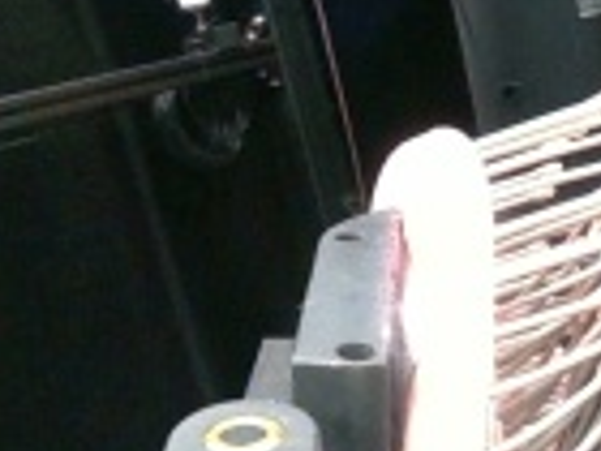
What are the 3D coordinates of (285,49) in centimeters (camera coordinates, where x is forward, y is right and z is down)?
(146.1, -1.7, -26.9)

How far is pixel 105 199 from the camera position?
54.23 inches

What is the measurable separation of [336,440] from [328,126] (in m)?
1.45

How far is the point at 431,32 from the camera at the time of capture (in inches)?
56.26

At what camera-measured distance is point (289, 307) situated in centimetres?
158.8

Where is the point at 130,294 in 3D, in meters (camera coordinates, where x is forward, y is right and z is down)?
(1.398, -0.240, 0.101)

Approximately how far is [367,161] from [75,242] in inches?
18.92

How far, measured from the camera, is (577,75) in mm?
1530

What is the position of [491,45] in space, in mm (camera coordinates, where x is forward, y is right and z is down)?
(1559, 325, -303)

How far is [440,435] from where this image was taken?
0.262ft

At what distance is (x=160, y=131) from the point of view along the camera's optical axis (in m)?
1.43

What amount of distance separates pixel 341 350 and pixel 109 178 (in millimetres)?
1335

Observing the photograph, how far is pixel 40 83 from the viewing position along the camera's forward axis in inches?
52.36

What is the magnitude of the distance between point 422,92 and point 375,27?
124mm

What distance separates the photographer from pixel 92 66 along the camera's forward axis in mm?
1378

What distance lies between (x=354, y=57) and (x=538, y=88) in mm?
323

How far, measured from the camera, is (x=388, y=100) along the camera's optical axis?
1.49 m
